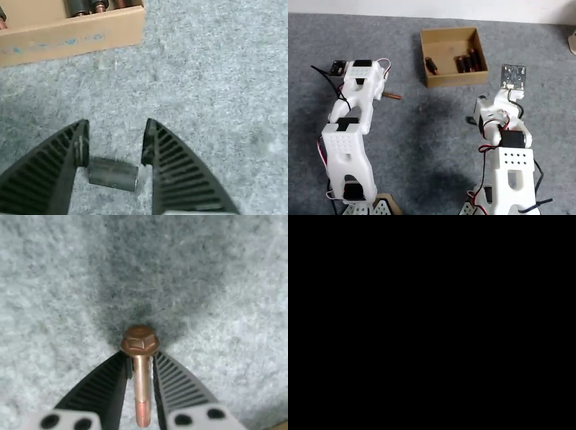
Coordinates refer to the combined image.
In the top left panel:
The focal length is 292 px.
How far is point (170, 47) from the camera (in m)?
0.261
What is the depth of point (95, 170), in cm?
20.8
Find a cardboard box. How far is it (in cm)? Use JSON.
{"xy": [43, 40], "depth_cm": 23.2}
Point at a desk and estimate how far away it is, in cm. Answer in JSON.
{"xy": [232, 47], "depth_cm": 25.9}
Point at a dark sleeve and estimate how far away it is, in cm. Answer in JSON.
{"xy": [114, 174], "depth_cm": 20.7}
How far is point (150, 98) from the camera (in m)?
0.243
